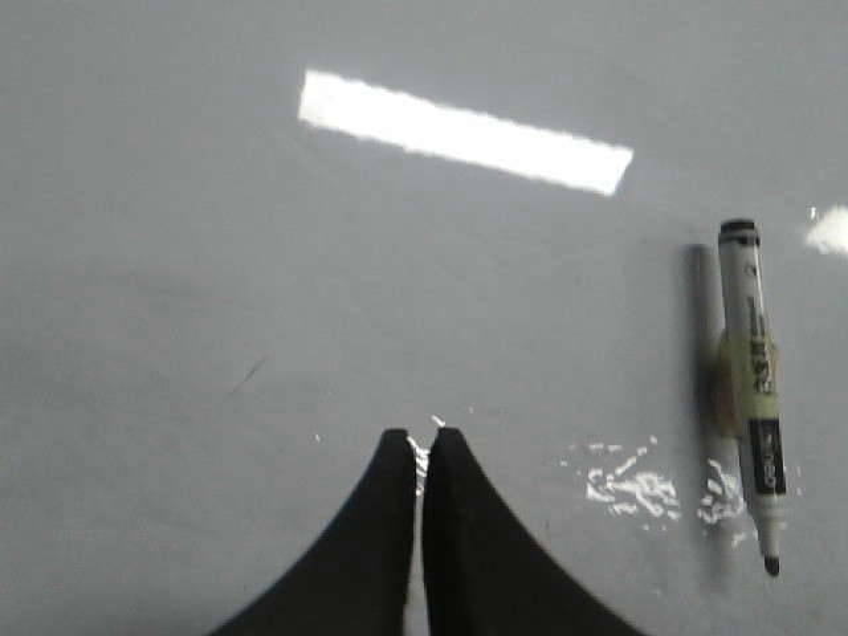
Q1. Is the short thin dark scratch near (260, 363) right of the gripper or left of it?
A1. Hmm, left.

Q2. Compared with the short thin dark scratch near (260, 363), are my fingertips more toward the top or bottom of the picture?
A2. The fingertips are closer to the bottom edge than the short thin dark scratch near (260, 363).

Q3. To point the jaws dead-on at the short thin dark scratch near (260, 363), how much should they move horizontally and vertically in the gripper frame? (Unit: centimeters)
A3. Go 5.3 centimeters to the left and 2.8 centimeters down.

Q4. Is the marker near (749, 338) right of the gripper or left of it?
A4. Hmm, right.

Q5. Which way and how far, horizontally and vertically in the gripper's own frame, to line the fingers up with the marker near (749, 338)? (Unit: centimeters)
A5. Aligning the claw with the marker near (749, 338) in the end effector's frame takes 12.6 centimeters to the right and 3.3 centimeters down.

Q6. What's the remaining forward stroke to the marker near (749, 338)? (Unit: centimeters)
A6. The marker near (749, 338) is 13.0 centimeters ahead.

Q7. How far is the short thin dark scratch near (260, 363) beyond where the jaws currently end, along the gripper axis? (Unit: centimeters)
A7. Roughly 10.0 centimeters ahead of the tips.

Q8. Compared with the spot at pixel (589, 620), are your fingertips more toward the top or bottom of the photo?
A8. The fingertips are nearer the top of the photo than the spot at pixel (589, 620).

